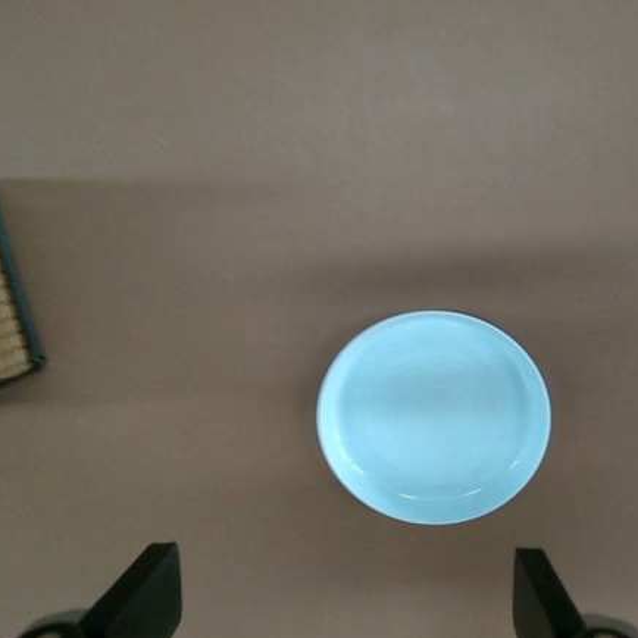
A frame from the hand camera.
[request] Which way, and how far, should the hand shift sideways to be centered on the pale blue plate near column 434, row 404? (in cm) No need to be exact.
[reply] Maybe 5cm to the right.
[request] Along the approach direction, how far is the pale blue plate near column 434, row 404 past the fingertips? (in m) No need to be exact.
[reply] About 0.31m along the axis.
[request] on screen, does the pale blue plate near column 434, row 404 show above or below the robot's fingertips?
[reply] In the photo, the pale blue plate near column 434, row 404 is above the robot's fingertips.
